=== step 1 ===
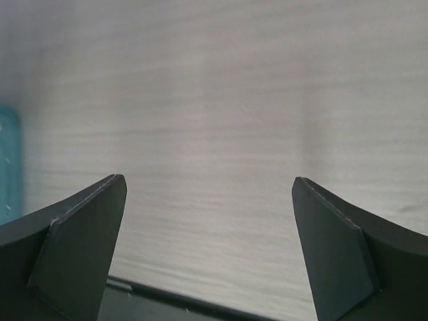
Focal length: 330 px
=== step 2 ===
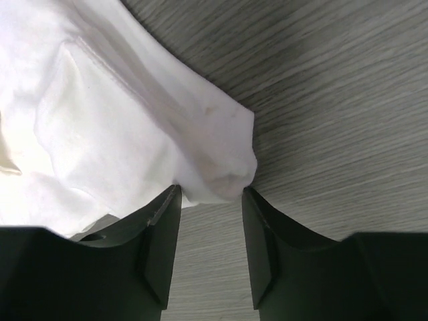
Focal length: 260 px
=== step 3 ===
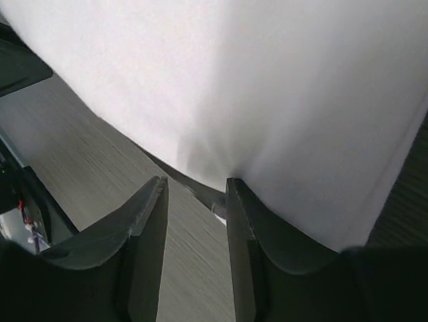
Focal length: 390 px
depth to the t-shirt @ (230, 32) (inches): 5
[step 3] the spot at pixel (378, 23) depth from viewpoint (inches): 3
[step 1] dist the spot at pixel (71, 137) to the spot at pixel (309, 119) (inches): 16
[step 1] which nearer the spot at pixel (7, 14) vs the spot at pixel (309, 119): spot at pixel (309, 119)
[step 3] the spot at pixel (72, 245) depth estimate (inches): 3
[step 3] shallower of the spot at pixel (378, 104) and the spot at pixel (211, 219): spot at pixel (378, 104)
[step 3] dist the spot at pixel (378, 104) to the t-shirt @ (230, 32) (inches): 2
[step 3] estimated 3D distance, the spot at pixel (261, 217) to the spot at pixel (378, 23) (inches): 2
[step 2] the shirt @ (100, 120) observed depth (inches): 6
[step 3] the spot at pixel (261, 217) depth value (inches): 4
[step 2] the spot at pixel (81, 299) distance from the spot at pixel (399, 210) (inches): 6
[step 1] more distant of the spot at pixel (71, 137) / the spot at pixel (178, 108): spot at pixel (71, 137)
